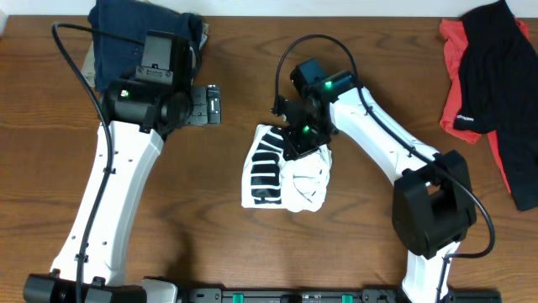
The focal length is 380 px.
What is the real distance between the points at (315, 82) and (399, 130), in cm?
20.4
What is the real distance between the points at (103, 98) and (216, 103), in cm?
21.7
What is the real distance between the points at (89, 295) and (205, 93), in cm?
35.6
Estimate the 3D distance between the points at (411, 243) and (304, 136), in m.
0.301
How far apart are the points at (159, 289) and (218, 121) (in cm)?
29.0
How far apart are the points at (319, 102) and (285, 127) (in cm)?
15.0
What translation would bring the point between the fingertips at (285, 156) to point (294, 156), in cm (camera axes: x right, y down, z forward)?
1.4, 0.0, -9.8
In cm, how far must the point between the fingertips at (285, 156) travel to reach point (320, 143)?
10.4
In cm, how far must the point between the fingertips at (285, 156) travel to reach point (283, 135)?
10.7
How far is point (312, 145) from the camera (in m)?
0.764
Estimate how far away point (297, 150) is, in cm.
74.6
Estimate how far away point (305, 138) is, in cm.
74.9
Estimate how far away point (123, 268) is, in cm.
42.6
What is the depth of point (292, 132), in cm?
76.3
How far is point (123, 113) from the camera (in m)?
0.448
